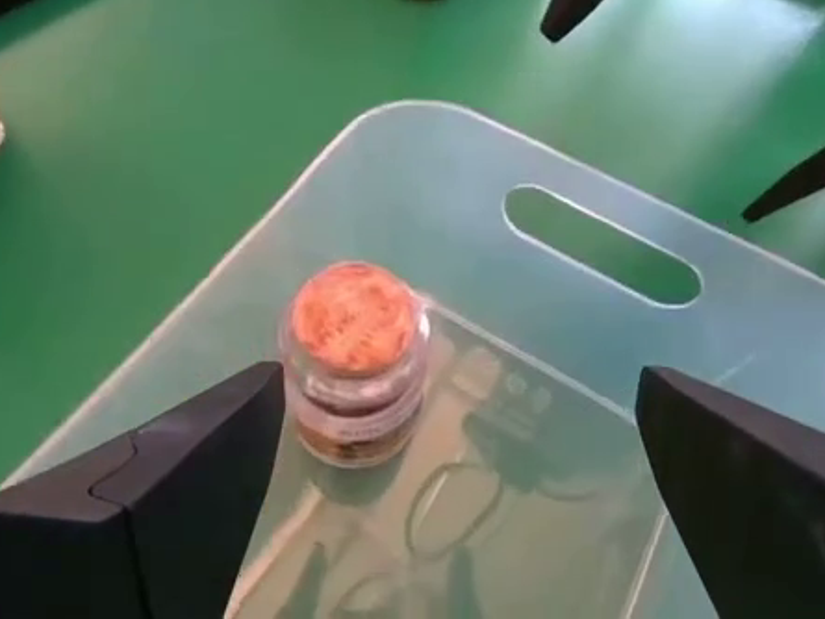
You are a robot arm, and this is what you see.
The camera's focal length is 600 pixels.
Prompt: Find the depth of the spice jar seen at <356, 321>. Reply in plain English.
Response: I'd say 5.7 inches.

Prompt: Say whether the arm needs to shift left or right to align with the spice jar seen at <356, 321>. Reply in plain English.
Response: Left, judging by the image.

